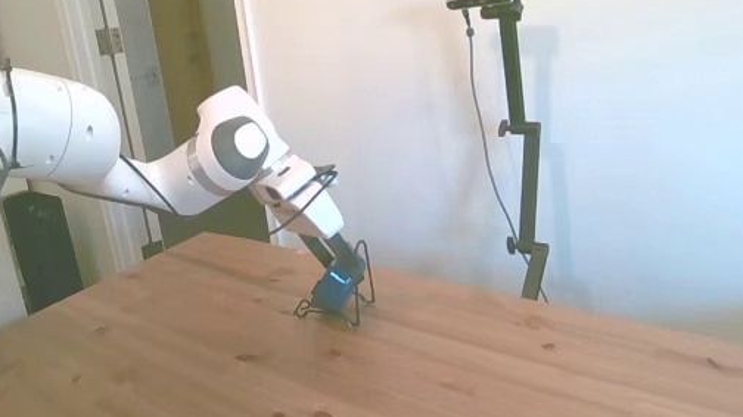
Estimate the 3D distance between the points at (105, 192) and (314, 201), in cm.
27.7
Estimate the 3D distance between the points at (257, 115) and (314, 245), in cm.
24.3
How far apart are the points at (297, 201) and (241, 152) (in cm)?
10.9
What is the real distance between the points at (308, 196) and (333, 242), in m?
0.090
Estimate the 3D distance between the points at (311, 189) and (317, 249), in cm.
17.3
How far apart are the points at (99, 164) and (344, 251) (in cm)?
39.6
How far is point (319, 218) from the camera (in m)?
0.799
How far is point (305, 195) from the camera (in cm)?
80.3
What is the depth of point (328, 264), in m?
0.949
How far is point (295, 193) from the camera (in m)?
0.812
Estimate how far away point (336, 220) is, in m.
0.806
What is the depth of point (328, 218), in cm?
80.2
